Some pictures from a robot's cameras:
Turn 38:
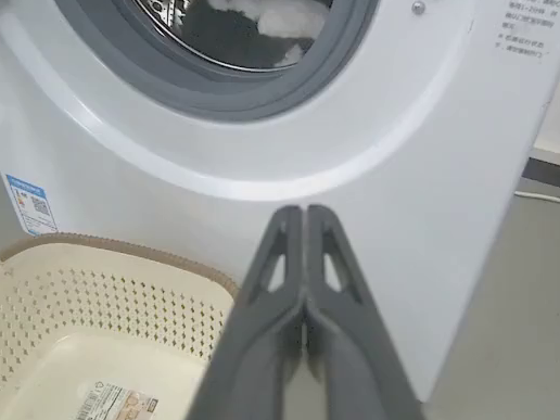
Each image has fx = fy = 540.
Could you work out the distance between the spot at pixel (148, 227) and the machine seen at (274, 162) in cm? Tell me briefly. Around 21 cm.
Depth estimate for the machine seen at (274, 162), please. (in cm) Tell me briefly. Roughly 51 cm.
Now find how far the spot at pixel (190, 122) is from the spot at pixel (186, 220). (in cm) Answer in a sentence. I'd say 12 cm.
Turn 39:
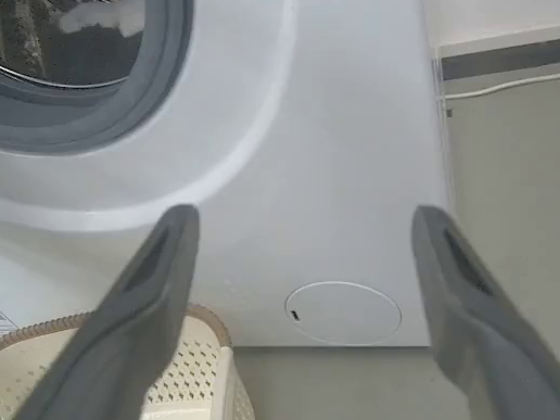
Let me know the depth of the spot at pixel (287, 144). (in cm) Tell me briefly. Depth: 38 cm.
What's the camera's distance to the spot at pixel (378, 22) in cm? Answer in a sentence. I'd estimate 31 cm.
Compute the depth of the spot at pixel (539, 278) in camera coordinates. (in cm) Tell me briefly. Estimated at 60 cm.
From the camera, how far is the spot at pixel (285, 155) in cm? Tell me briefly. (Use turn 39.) 39 cm from the camera.
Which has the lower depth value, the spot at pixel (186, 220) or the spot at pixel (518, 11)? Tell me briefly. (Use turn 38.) The spot at pixel (518, 11).
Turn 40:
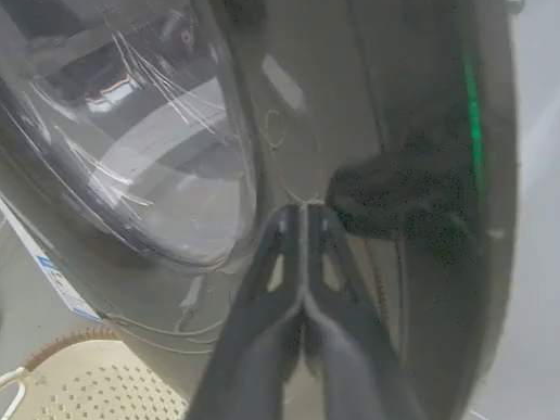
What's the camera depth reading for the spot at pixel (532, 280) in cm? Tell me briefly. 30 cm or so.
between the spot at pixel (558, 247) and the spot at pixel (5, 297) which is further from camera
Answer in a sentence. I think the spot at pixel (5, 297).
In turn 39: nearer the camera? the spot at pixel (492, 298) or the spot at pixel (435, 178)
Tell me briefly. Looks like the spot at pixel (492, 298).
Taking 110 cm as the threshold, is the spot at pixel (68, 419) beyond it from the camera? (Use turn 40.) no
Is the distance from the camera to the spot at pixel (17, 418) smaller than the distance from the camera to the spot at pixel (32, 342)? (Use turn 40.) yes
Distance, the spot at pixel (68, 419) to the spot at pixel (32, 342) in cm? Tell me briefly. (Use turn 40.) 22 cm
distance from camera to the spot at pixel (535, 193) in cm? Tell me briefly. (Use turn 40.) Depth: 26 cm.
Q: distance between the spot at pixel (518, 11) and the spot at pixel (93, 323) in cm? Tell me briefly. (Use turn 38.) 59 cm
